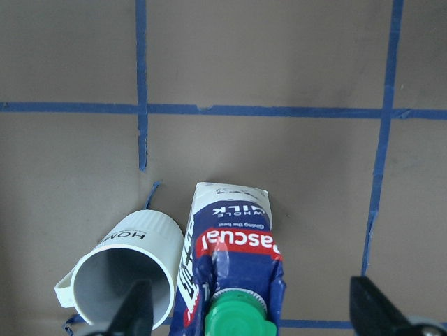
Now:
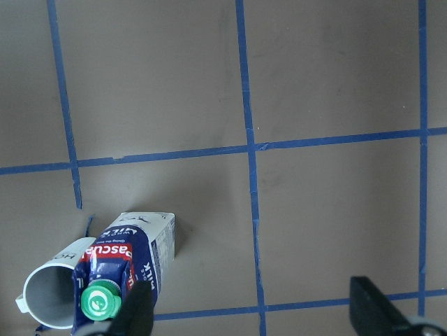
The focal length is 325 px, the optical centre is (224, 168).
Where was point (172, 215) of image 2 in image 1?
[266, 193]
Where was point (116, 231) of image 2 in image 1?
[236, 208]
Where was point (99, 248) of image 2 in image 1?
[229, 234]
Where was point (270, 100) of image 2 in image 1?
[425, 50]
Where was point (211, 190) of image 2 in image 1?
[322, 164]
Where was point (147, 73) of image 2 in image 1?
out of view
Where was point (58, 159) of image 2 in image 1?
[122, 100]
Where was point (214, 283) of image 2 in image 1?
[304, 286]
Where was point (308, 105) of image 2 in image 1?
out of view
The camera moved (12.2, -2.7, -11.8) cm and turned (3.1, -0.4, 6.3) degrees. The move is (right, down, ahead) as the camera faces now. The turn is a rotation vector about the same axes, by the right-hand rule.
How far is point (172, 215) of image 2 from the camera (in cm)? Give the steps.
Match in image 1: (266, 193)
Lens distortion: small
Without the rotation = (266, 193) rotated by (-3.1, 0.4, -6.3) degrees = (272, 206)
Shift in x = 272 - 172 = 100 px
Pixels from centre = 272 - 224 = 48 px
Depth = (focal length * move right - pixels from centre * move ahead) / shift = (325 * 12.2 - 48 * (-11.8)) / 100 = (3965 - (-566.4)) / 100 = 4531.4 / 100 = 45.3 cm
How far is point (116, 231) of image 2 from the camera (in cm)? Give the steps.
Match in image 1: (236, 208)
Lens distortion: small
Without the rotation = (236, 208) rotated by (-3.1, 0.4, -6.3) degrees = (244, 224)
Shift in x = 244 - 116 = 128 px
Pixels from centre = 244 - 224 = 20 px
Depth = (focal length * move right - pixels from centre * move ahead) / shift = (325 * 12.2 - 20 * (-11.8)) / 128 = (3965 - (-236)) / 128 = 4201 / 128 = 32.8 cm
